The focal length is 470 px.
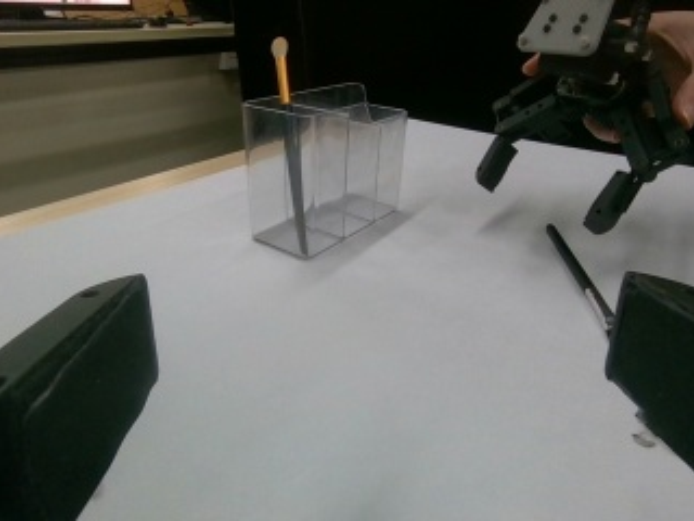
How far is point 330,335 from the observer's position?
0.259 metres

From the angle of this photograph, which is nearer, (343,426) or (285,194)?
(343,426)

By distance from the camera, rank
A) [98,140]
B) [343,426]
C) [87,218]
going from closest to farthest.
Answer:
[343,426]
[87,218]
[98,140]

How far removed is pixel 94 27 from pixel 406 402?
1.687 meters

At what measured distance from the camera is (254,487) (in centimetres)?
17.6

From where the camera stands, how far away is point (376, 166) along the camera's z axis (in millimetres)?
362

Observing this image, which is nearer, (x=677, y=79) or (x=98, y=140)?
(x=677, y=79)

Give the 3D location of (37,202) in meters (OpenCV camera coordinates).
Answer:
(-0.939, -0.175, 1.388)

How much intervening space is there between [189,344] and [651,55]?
0.330 m

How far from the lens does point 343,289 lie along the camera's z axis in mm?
300

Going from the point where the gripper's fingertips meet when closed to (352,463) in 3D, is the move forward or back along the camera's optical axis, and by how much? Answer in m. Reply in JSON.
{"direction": "forward", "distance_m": 0.075}

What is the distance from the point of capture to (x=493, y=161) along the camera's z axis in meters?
0.373

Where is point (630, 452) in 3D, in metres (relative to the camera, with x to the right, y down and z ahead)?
(0.118, 0.080, 0.198)

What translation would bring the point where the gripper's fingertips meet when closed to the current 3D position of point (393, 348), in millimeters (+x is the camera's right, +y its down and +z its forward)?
(18, 40, 139)

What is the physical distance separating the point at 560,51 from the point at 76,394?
32.1cm

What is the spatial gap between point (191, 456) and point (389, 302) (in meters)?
0.145

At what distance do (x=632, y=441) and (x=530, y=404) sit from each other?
0.042 metres

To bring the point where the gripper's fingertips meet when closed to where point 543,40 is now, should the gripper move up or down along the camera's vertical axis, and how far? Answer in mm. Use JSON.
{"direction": "up", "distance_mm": 147}

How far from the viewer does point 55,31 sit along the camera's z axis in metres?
1.287

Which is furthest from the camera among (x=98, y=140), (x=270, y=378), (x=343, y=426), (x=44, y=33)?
(x=98, y=140)

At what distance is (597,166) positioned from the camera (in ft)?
1.812

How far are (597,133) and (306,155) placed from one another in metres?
0.207

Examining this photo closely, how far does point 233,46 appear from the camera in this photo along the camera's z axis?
134.7cm

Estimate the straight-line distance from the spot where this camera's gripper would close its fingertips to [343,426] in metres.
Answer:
0.113

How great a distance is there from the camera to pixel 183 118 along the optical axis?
172.6 centimetres

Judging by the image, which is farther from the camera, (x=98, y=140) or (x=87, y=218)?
(x=98, y=140)

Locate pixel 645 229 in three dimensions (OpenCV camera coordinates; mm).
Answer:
(252, -27, 402)
